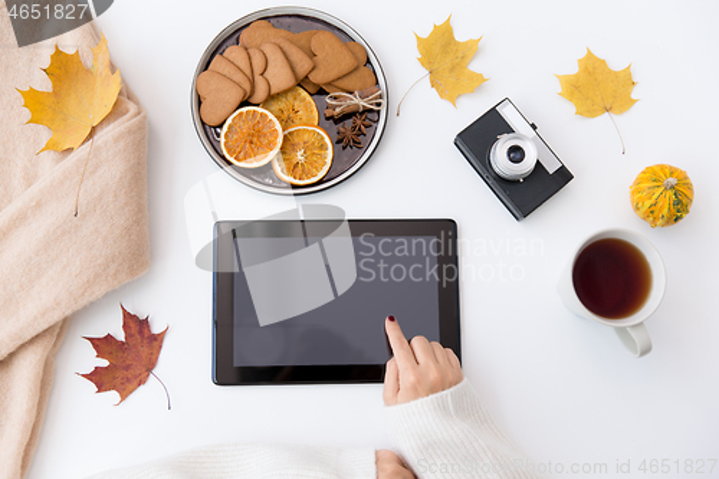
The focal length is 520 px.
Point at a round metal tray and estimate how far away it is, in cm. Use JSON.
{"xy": [330, 125], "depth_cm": 53.0}
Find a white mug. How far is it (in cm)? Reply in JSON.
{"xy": [636, 320], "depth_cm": 47.8}
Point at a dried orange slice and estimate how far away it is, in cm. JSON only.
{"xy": [250, 137], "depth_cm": 50.9}
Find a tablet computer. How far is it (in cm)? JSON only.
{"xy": [328, 297], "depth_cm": 52.8}
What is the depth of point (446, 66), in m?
0.550
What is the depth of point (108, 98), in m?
0.510
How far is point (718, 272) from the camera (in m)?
0.543
